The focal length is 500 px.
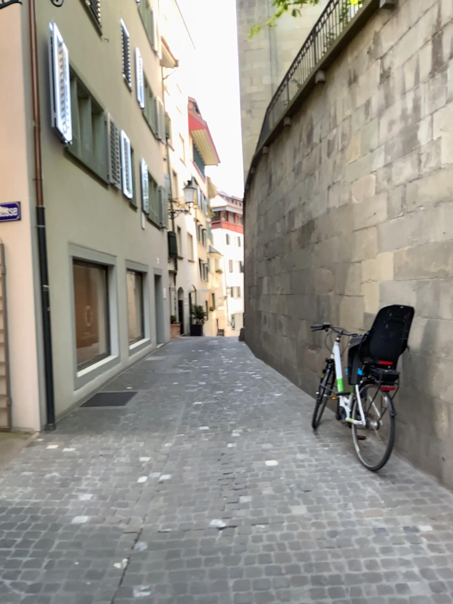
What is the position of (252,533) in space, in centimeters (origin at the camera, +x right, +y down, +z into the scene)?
(16, 145, 309)

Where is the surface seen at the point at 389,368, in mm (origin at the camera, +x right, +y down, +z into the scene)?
(1309, 549, 4004)

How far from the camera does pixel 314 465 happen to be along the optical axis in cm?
410

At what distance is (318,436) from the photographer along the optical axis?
480 centimetres

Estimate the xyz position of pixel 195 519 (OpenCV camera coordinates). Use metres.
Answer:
(-0.21, 1.47, 3.33)

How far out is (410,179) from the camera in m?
3.99

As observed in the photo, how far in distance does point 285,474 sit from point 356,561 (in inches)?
49.6

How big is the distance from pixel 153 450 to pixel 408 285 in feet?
9.02

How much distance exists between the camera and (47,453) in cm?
460

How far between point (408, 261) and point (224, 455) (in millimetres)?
2324

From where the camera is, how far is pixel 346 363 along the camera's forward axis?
4.57 meters

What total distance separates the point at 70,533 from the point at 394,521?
2058mm

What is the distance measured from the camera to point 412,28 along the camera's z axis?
4012 mm

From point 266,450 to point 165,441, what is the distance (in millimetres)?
1080

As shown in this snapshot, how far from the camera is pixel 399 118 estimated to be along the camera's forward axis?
4.22 meters

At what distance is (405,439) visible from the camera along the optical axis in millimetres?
4098

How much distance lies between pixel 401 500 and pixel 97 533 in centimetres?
204

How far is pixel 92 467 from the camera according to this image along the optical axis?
4.28m
